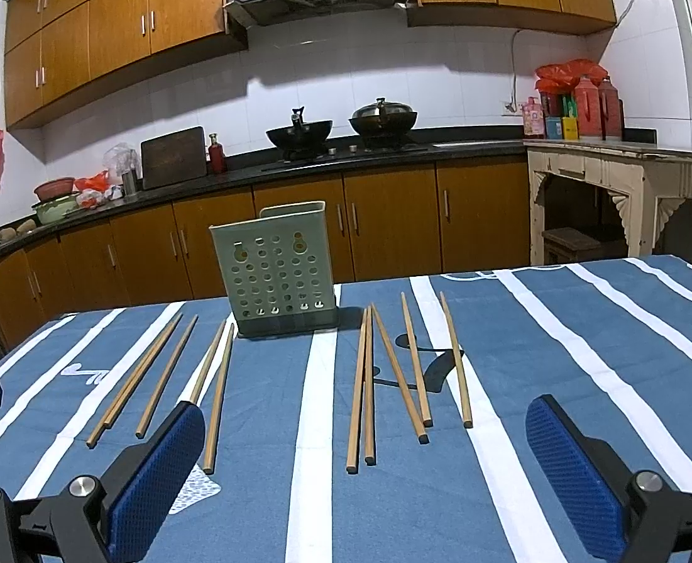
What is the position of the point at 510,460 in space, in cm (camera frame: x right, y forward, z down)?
(11.2, 23.1, 12.4)

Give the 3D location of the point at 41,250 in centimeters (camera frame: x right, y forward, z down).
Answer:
(-151.6, 148.4, -16.1)

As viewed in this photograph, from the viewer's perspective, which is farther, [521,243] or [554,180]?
[521,243]

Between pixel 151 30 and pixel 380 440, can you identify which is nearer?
pixel 380 440

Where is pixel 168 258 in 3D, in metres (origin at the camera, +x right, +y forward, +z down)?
(-0.811, 1.643, -0.106)

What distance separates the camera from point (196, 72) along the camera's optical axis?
6.113 ft

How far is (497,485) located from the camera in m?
0.21

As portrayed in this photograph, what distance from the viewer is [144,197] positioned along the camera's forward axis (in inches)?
65.97

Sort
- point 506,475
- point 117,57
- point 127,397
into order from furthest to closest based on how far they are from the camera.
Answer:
point 117,57 > point 127,397 > point 506,475

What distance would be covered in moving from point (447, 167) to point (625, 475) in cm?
154.4

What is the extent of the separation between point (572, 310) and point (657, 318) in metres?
0.12

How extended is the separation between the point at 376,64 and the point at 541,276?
1.75 m

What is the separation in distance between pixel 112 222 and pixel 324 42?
1.42m

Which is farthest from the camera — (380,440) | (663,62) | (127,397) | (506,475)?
(663,62)

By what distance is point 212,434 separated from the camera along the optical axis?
0.29m

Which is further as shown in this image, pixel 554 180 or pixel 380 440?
pixel 554 180

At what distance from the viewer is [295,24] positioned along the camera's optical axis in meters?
1.77

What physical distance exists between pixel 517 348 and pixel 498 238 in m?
1.33

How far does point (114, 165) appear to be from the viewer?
196.5 cm

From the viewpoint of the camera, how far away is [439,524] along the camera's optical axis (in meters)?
0.19

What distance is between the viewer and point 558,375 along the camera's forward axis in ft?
1.01

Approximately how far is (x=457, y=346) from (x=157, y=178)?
6.943ft

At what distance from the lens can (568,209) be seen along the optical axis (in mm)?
1457
